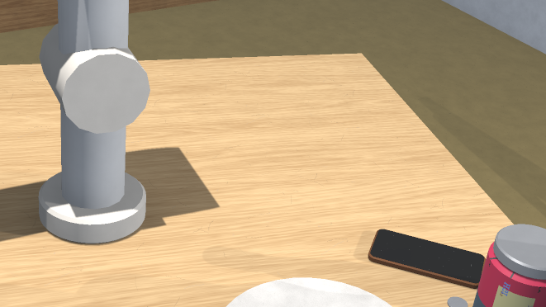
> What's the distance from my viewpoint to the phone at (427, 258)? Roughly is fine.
1157 mm, roughly.
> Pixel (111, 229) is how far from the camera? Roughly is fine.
The depth is 1120 mm.
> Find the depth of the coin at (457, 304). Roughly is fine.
The camera is 1094 mm from the coin at (457, 304).
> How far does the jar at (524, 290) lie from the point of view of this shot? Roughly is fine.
About 930 mm from the camera.
